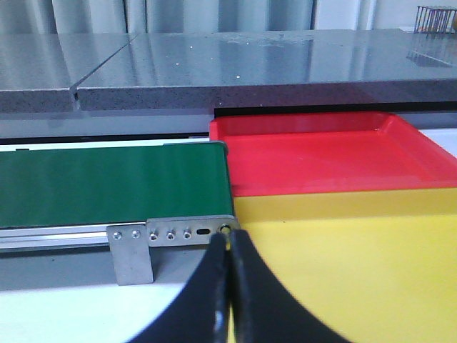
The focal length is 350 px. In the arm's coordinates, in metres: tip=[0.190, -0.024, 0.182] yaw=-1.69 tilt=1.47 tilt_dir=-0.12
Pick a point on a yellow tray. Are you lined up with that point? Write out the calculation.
Yellow tray: pixel (367, 259)
Spot straight below the gripper: below the picture
Error right in the picture ≈ 0.131 m
Error up in the picture ≈ 0.183 m
Picture right, in the arm's axes = (cos(yaw), sin(yaw)) = (cos(-1.69), sin(-1.69)) = (-0.119, -0.993)
Picture up, in the arm's axes = (-sin(yaw), cos(yaw)) = (0.993, -0.119)
Move = error right × picture right + error up × picture up = 0.131 × (-0.119, -0.993) + 0.183 × (0.993, -0.119) = (0.166, -0.152) m
Target = tip + move = (0.190, -0.024) + (0.166, -0.152) = (0.356, -0.176) m
Distance to move = √(0.166² + (-0.152)²) = 0.225 m
Lined up (within 0.02 m)? 0.225 ≥ 0.02, so no
